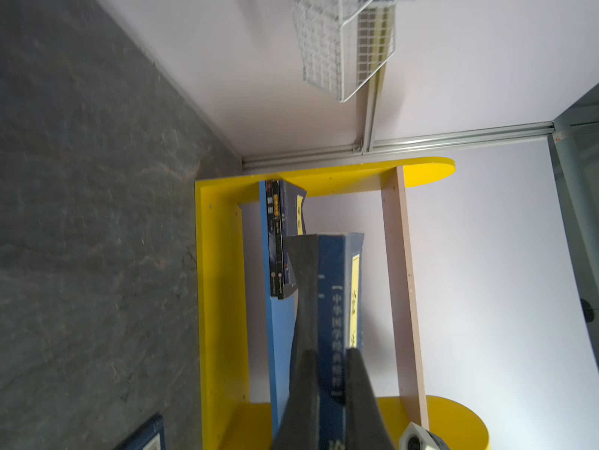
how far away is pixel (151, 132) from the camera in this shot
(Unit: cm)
Estimated at 42.3 cm.
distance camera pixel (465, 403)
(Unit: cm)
I'd estimate 65.0 cm.
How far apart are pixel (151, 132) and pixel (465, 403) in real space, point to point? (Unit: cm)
That's roughly 93.5 cm.
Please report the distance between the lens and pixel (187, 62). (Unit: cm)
48.1 cm from the camera.
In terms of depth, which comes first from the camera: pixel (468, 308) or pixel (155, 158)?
It's pixel (155, 158).
